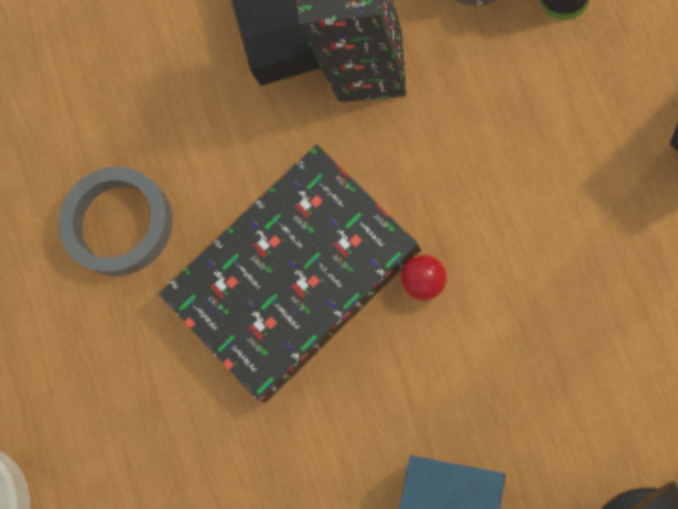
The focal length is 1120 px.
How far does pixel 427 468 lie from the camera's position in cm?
97.5

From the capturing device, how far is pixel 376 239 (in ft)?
3.455

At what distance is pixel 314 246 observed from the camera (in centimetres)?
106.2

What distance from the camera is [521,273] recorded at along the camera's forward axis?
3.468 feet

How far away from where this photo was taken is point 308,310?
1.051 metres

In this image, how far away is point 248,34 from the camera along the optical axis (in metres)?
1.101

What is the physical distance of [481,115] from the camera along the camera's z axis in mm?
1094

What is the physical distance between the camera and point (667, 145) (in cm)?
105.7

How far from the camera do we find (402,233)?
3.445 feet
